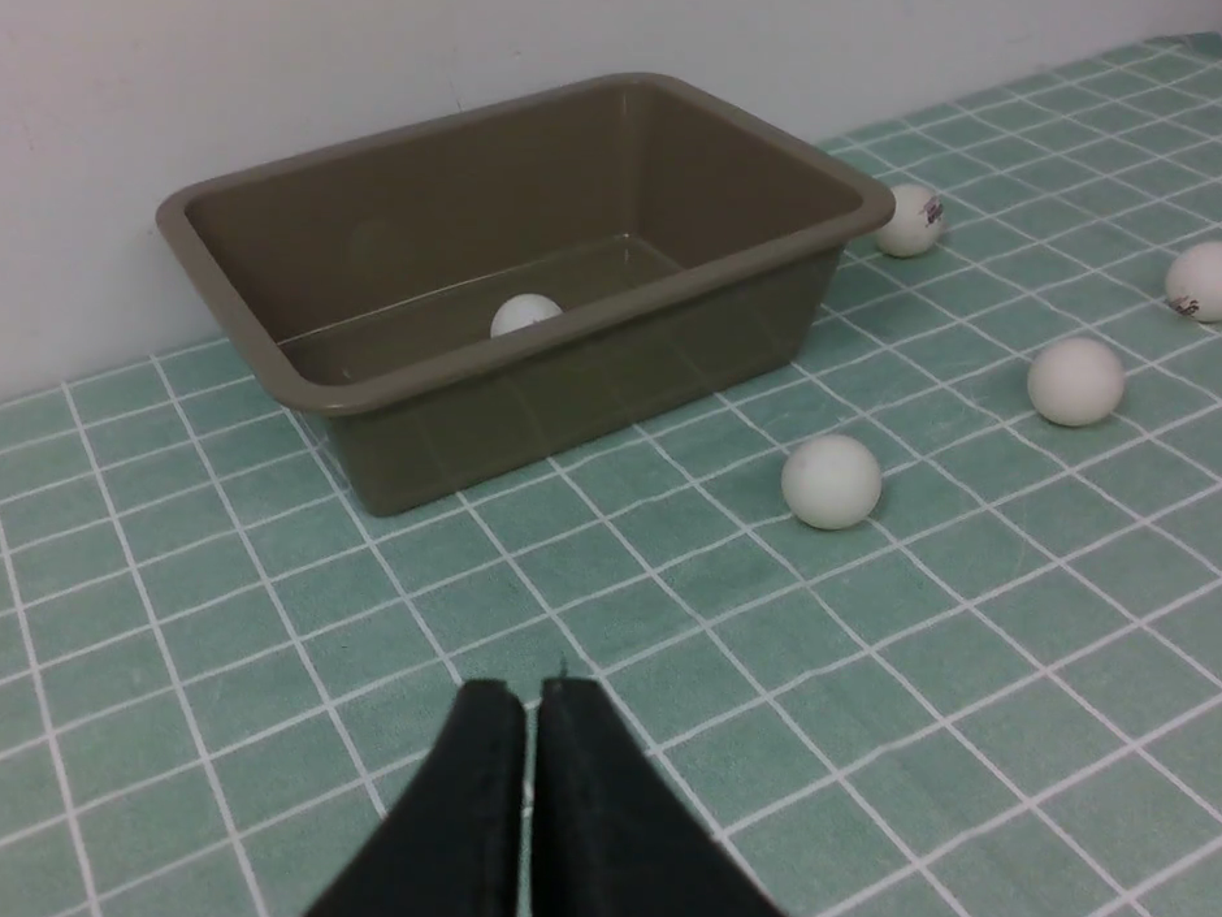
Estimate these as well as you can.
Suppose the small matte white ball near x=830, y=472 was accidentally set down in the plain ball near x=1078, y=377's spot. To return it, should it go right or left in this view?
left
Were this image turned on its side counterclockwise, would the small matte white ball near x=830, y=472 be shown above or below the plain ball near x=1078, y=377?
below
